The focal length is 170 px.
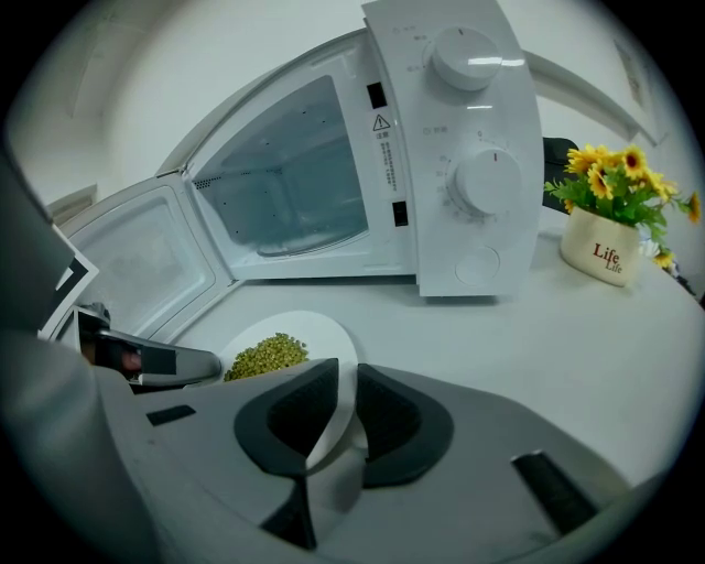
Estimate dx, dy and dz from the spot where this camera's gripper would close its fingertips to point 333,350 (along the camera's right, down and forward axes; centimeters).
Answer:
(-0.7, 0.5, 2.3)

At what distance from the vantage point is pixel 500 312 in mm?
123

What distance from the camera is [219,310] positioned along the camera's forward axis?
250 millimetres

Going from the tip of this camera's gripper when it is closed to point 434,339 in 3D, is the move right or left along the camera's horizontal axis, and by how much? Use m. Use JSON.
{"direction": "right", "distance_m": 0.077}

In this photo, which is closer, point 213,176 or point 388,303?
point 388,303

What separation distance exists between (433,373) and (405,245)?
11.4cm

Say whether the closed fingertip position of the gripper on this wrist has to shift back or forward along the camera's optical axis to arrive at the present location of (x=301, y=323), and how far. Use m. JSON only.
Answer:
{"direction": "forward", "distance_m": 0.044}

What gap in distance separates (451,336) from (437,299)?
1.84 inches

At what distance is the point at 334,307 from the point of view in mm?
190

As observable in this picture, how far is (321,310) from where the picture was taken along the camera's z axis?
19.2 centimetres

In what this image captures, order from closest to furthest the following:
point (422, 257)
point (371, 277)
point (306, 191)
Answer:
1. point (422, 257)
2. point (371, 277)
3. point (306, 191)

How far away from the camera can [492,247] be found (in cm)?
9.8

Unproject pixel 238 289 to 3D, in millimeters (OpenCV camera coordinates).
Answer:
(-228, 18, 301)

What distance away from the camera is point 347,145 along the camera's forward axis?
0.310 m

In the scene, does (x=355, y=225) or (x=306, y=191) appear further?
(x=306, y=191)

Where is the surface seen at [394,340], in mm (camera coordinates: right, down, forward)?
(38, 52, 135)

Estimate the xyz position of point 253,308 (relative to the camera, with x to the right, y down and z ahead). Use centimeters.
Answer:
(-14.6, 4.4, 22.9)

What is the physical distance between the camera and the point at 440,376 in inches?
3.94

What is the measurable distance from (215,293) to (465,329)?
0.374 metres

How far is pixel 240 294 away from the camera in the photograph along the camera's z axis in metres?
0.278

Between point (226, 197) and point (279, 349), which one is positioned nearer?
point (279, 349)

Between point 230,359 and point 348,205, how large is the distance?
0.390m

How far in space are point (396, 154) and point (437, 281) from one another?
0.110 metres

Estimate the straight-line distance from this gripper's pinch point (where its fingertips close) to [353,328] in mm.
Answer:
53

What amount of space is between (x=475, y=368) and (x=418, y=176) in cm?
13.9

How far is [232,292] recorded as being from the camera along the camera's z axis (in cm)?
29.7

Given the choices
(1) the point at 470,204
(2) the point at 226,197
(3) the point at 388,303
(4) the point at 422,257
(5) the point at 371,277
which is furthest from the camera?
(2) the point at 226,197
